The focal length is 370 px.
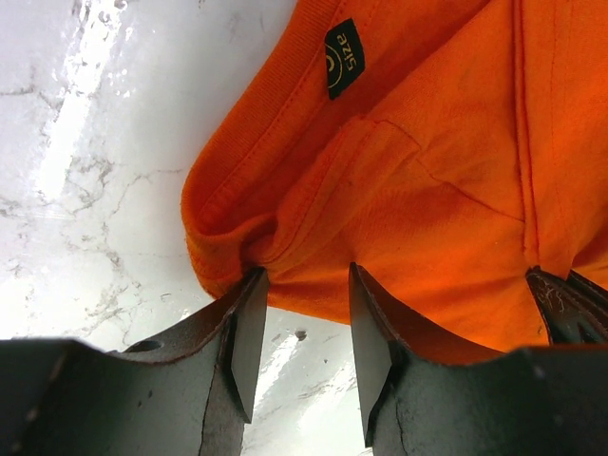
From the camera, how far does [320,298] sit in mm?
161

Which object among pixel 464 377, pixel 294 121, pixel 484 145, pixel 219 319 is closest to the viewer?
pixel 464 377

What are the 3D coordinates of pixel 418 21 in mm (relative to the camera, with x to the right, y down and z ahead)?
(34, -66, 116)

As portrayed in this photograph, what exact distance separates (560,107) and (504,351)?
0.144 meters

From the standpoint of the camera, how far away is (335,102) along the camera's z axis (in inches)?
4.82

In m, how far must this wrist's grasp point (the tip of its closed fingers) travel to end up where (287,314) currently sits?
0.028

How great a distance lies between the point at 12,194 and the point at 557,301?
8.72 inches

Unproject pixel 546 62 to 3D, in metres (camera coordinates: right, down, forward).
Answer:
(0.085, -0.060, 0.131)

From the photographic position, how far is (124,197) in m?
0.121

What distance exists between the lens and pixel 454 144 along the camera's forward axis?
0.447 feet

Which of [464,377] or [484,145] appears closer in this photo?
[464,377]

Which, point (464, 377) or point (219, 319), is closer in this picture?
point (464, 377)

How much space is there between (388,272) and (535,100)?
88 mm

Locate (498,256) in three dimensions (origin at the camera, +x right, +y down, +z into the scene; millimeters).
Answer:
(90, 13, 176)

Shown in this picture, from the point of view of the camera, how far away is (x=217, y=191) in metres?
0.125

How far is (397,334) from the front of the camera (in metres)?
0.080

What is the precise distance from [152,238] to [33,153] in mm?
43

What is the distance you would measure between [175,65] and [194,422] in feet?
0.307

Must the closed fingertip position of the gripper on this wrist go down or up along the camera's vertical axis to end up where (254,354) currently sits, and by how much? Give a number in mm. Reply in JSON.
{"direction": "down", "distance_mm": 20}

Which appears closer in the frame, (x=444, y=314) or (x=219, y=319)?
(x=219, y=319)

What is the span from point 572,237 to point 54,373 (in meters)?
0.204

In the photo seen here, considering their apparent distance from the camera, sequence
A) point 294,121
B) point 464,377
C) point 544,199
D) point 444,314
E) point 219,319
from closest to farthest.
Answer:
point 464,377
point 219,319
point 294,121
point 544,199
point 444,314

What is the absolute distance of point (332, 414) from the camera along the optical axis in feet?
0.716

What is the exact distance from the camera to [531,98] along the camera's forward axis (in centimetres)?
13.6

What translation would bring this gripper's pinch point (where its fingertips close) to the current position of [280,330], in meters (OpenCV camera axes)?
(-0.012, 0.028, 0.022)

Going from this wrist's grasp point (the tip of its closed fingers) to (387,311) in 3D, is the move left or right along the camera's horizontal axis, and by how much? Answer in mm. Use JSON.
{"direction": "right", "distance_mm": 22}

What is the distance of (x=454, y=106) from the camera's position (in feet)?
0.424
